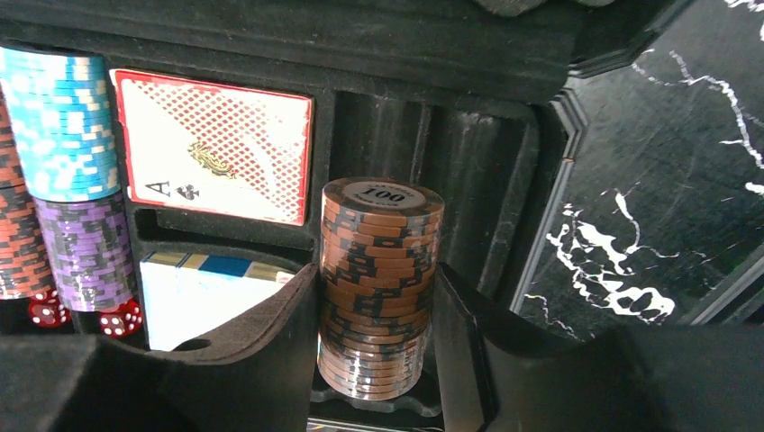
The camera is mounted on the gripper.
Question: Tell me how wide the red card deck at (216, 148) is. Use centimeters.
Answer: 9.0 centimeters

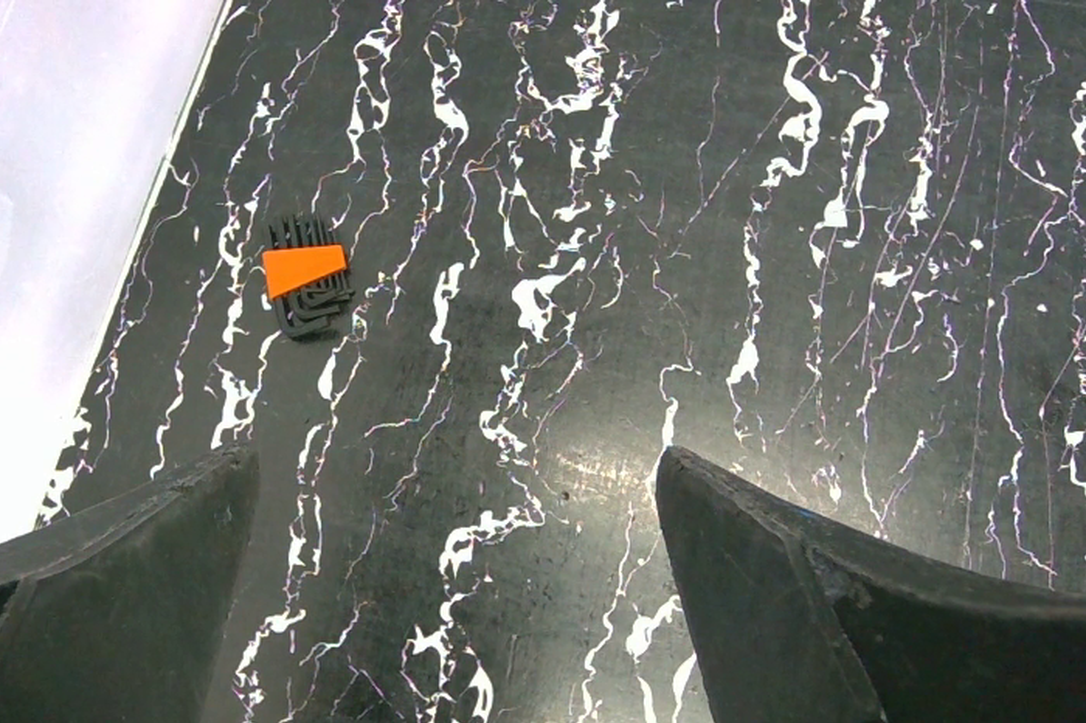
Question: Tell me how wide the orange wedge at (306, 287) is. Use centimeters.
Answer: 5.1 centimeters

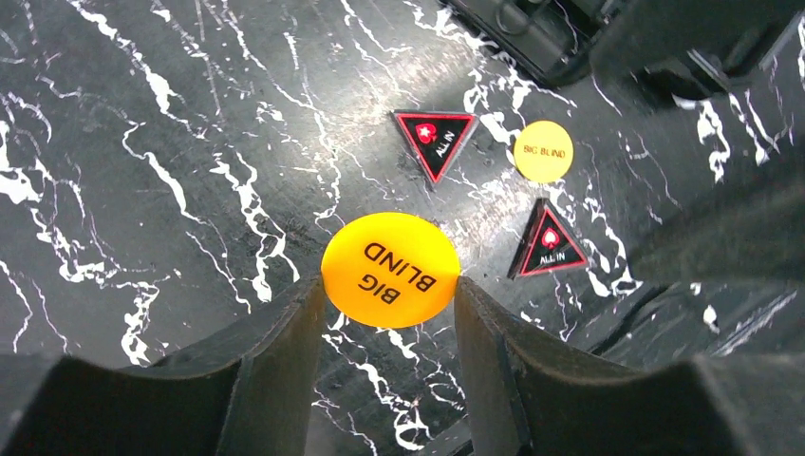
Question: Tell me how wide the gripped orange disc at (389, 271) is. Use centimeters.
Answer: 4.9 centimeters

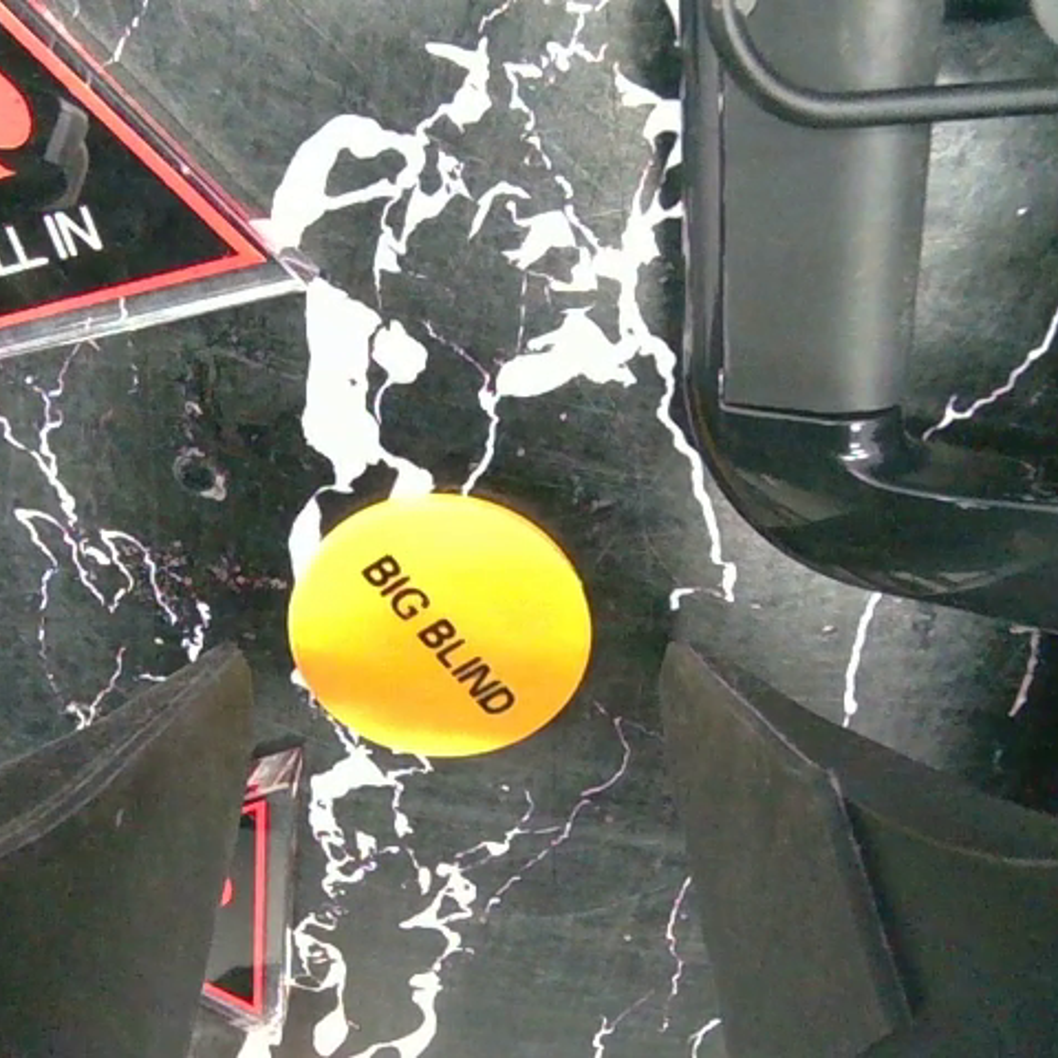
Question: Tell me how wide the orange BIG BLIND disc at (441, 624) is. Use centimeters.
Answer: 4.8 centimeters

